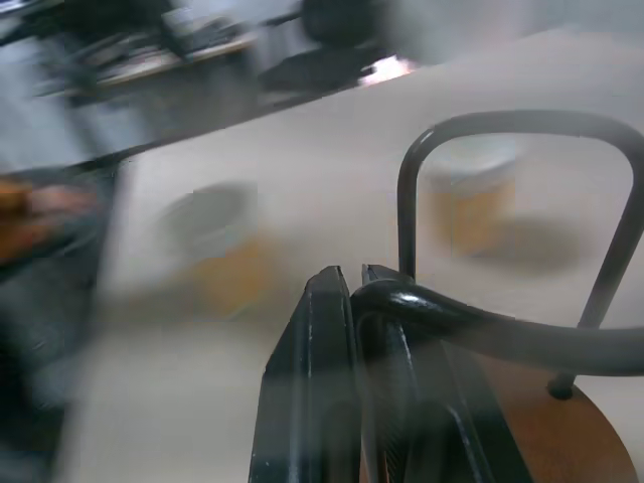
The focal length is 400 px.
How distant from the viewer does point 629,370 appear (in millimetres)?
65

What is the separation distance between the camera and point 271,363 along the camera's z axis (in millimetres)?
67

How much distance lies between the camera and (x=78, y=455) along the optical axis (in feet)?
0.84

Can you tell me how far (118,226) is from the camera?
60.3 centimetres

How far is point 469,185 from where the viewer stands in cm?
28.0

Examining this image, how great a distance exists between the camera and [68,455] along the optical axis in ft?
0.85

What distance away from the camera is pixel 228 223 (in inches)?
11.04

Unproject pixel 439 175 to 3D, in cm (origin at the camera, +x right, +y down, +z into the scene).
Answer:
(8.5, -4.6, 27.6)

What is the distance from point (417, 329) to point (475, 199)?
0.25 metres

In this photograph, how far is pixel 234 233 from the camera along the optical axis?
0.928 ft

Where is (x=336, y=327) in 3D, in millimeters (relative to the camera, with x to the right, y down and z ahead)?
(3, 15, 67)

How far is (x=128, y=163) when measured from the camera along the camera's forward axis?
0.70 m

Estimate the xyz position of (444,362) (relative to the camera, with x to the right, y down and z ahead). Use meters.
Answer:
(0.020, 0.019, 0.063)
